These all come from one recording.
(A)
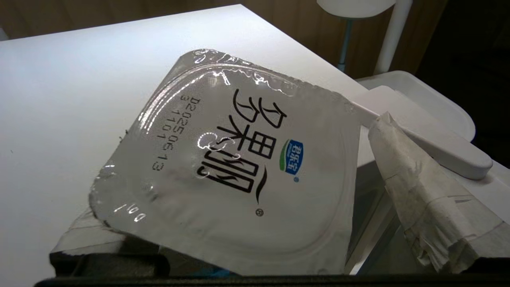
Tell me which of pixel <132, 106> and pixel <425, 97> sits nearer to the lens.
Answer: Pixel <132, 106>.
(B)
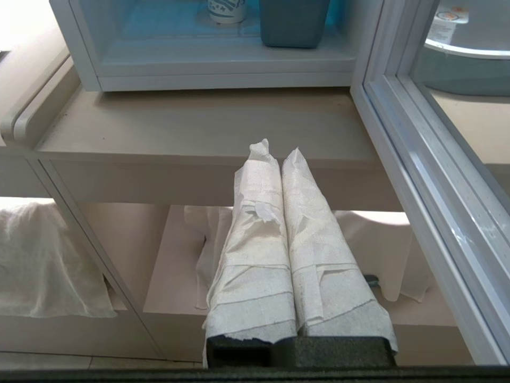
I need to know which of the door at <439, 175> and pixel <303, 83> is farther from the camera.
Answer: Pixel <303, 83>.
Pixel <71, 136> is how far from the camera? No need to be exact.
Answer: Roughly 41 cm from the viewpoint.
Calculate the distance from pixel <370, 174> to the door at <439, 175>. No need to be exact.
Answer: Estimated: 13 cm.
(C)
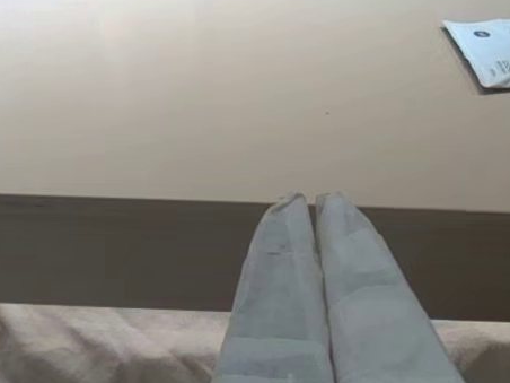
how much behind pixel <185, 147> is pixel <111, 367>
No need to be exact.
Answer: That's about 27 cm.
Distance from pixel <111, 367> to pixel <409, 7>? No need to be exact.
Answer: Roughly 44 cm.
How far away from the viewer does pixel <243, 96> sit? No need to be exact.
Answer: The depth is 51 cm.
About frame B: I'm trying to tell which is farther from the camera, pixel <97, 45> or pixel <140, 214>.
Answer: Pixel <140, 214> is further away.
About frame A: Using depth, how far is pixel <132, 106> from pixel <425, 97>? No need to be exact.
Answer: Straight line: 61 cm.
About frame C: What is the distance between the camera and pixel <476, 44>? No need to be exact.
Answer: The depth is 56 cm.
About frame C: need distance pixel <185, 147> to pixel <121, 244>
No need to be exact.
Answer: It's about 7 cm.
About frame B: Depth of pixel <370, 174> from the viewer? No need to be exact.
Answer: Looks like 40 cm.
